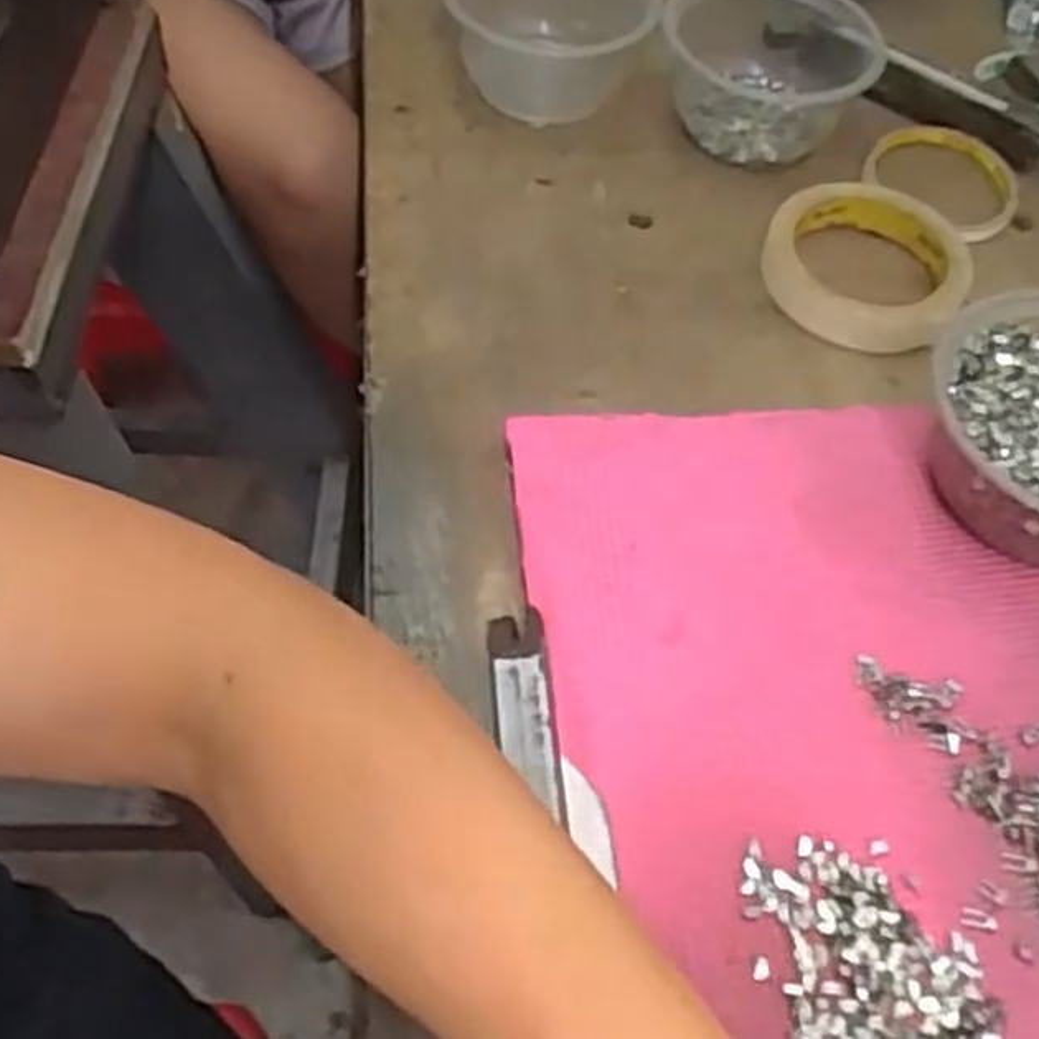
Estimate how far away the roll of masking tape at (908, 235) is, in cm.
56.3
